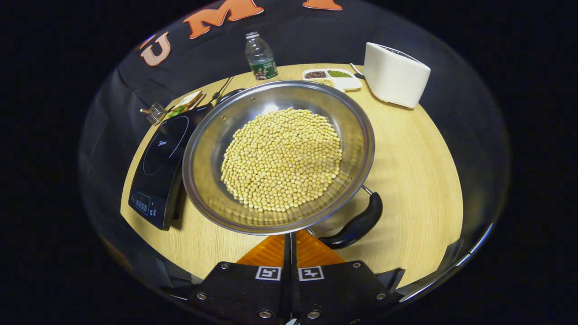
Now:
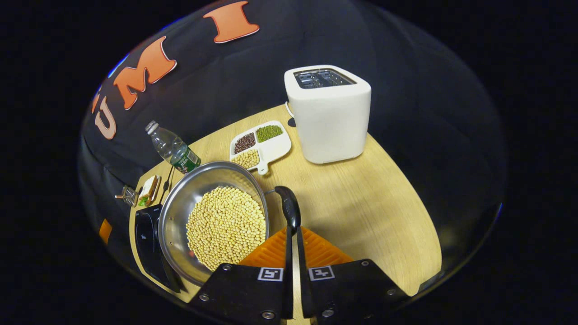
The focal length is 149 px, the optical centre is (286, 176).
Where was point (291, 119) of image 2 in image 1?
[358, 74]
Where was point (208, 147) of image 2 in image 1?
hidden
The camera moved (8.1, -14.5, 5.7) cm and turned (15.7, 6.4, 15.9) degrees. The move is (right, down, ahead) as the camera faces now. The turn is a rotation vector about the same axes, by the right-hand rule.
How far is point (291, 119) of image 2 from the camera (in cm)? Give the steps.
Match in image 1: (358, 74)
Lens distortion: too large to triangulate
Depth by eye ≈ 40.3 cm
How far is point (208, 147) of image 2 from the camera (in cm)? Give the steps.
Match in image 1: hidden, so can't triangulate
Depth by eye ≈ 45.1 cm
